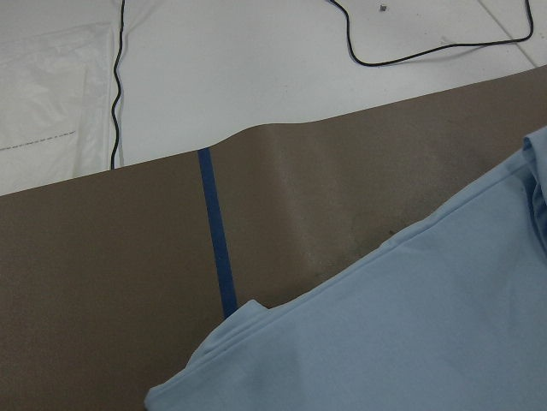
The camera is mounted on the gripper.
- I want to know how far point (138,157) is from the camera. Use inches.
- 18.8 in.
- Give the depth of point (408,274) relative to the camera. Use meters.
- 0.262 m.
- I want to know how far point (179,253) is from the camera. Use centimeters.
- 28.9 cm.
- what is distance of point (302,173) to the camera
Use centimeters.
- 31.3 cm.
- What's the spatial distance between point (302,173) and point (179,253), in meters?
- 0.112 m.
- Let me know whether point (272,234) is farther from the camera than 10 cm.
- Yes.
